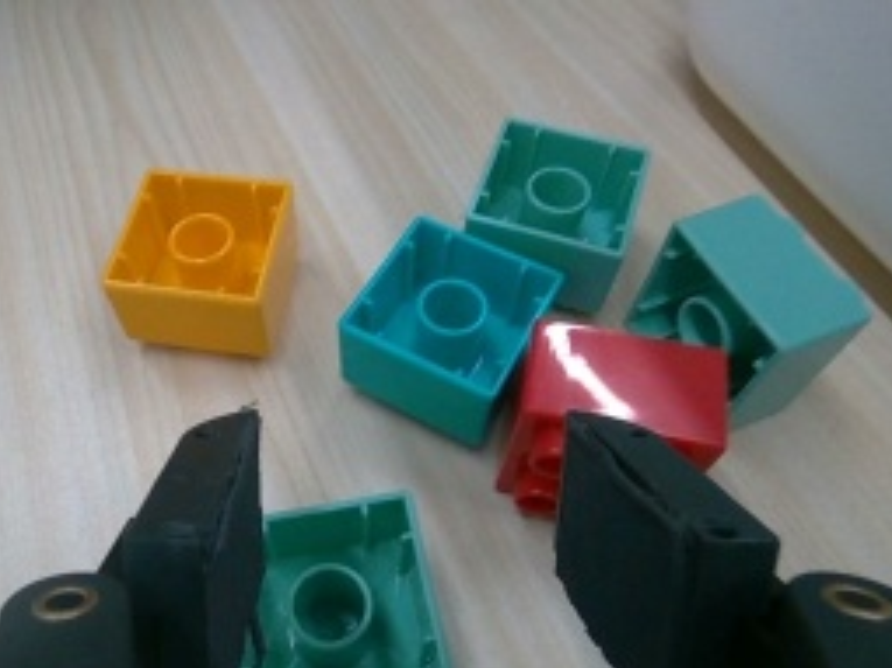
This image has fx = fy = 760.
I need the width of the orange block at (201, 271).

Around 3.5 centimeters.

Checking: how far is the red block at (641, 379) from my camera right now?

Around 12.1 centimeters.

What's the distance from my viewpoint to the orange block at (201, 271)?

Around 15.1 centimeters.

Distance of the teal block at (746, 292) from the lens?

Around 12.9 centimeters.

